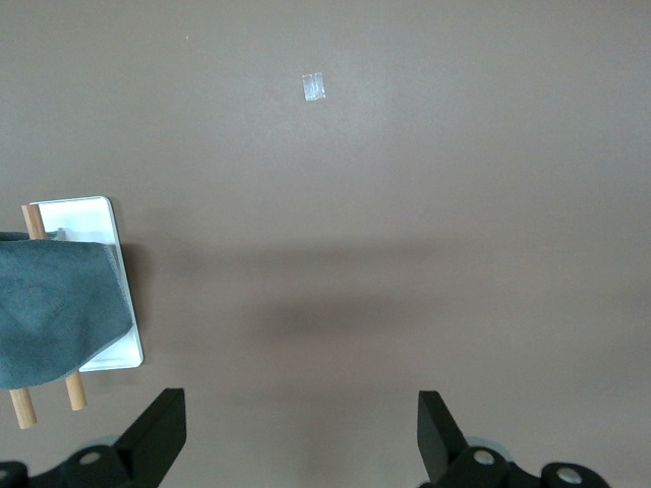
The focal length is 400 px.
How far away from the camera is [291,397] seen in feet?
1.87

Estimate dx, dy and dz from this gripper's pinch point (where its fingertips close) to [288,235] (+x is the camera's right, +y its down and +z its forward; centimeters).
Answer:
(-4.3, -7.9, 35.5)

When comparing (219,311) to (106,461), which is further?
(219,311)

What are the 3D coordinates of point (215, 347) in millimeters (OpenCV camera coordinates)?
(-160, 139, 554)

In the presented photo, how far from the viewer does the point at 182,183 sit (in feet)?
1.66

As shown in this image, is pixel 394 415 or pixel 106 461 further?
pixel 394 415

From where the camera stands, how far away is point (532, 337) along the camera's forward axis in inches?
21.50

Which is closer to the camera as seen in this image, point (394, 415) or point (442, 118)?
point (442, 118)

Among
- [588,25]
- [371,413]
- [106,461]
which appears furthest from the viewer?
[371,413]

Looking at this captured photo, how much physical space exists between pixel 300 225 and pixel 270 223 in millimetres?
40

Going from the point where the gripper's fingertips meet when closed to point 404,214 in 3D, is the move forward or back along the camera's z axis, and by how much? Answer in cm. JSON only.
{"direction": "forward", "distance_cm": 34.7}

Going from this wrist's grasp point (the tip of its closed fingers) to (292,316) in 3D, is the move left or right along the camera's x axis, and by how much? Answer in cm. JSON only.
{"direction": "left", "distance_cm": 3.9}

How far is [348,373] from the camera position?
22.08 inches

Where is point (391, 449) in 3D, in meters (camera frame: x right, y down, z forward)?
(0.093, 0.302, 0.587)

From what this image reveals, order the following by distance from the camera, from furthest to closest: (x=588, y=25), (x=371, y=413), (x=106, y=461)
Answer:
(x=371, y=413) > (x=588, y=25) > (x=106, y=461)

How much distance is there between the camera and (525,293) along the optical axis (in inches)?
20.98

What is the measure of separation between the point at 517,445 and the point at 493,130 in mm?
458

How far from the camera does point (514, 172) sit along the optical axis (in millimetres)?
499

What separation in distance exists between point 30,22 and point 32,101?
0.290 feet

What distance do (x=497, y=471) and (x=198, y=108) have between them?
1.622 feet

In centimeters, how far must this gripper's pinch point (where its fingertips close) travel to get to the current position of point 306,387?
42.6

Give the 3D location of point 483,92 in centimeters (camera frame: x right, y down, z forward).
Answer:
(18.9, -19.1, 47.9)

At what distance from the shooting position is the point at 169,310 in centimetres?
54.4

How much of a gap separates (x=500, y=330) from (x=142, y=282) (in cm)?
49.8

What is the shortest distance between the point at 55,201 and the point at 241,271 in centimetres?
25.9

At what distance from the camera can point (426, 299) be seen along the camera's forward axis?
536mm

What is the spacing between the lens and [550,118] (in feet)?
1.59
